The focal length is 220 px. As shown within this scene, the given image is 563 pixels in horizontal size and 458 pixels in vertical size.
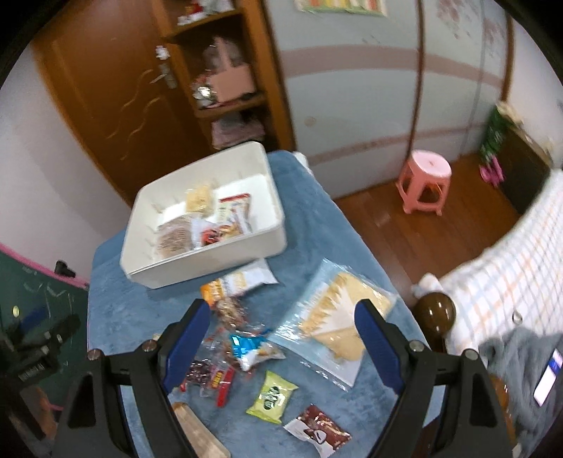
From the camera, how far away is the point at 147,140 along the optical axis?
1141 mm

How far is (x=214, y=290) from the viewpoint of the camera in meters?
0.33

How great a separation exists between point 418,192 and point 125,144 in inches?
74.90

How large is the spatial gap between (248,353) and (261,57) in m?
0.81

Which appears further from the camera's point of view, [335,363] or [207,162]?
[207,162]

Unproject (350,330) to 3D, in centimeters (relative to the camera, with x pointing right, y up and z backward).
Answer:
(8.9, -11.4, -25.2)

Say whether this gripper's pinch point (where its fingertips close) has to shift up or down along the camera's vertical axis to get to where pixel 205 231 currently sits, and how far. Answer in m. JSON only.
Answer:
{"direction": "up", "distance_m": 0.055}

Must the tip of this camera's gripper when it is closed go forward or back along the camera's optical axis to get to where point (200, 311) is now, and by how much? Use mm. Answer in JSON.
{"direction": "back", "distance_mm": 28}

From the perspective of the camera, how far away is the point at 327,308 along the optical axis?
0.897 feet

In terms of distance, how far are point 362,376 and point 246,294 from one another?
219 millimetres

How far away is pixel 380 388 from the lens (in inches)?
8.78

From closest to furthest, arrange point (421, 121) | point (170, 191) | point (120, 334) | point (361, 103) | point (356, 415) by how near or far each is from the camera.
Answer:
point (356, 415) < point (120, 334) < point (170, 191) < point (361, 103) < point (421, 121)

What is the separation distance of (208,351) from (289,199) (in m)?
0.32

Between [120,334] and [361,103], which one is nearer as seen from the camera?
[120,334]

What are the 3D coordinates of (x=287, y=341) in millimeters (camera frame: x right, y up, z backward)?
(7, -132, -266)

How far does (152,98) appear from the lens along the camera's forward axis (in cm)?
93.1

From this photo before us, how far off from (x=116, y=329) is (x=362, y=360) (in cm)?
48.0

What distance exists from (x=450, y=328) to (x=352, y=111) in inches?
36.34

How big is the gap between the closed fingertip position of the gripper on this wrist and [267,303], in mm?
205

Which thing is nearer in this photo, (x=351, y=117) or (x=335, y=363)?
(x=335, y=363)

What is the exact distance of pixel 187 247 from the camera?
0.38 metres

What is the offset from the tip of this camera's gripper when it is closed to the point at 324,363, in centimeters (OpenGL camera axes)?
(5.5, -12.3, -12.1)

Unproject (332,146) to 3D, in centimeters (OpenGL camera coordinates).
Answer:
(24.6, 47.0, -95.3)

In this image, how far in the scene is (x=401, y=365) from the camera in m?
0.06

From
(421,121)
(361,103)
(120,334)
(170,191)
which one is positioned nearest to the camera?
(120,334)

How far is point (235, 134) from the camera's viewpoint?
3.359ft

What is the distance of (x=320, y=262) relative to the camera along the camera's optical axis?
0.34m
